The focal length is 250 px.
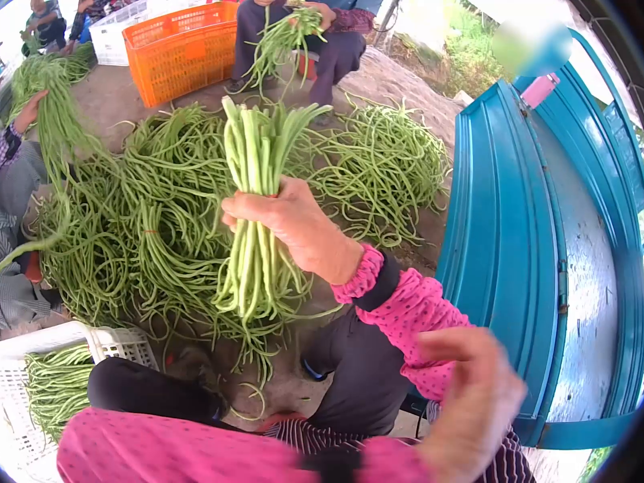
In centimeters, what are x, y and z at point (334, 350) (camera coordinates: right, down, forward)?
(2.6, 20.6, 43.4)

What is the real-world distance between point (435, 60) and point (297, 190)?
3.90 metres

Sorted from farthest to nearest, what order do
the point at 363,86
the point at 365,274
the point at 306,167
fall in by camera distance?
the point at 363,86, the point at 306,167, the point at 365,274

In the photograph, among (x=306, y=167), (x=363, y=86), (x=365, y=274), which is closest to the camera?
(x=365, y=274)

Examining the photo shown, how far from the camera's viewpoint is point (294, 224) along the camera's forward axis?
0.21m

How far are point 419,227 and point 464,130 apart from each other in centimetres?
42.9

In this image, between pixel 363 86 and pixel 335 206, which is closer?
pixel 335 206

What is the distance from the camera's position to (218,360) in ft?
1.93

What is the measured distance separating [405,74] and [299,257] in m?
1.87

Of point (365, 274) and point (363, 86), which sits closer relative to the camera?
point (365, 274)

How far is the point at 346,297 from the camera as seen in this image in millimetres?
238

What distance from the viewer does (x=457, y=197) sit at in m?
0.61

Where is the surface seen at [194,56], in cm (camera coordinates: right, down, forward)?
(-49.7, -75.3, 68.9)

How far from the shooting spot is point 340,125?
0.99 metres

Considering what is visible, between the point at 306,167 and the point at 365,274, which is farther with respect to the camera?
the point at 306,167

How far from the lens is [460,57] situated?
11.075 feet

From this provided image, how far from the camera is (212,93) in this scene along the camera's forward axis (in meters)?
0.86

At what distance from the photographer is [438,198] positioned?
3.303 ft

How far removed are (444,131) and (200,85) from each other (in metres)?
1.33

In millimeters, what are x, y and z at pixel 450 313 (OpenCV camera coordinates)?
(147, 81, 244)

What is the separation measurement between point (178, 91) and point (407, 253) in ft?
3.80

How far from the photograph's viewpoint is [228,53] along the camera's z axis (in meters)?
0.80

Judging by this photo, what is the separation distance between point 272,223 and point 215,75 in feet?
3.43
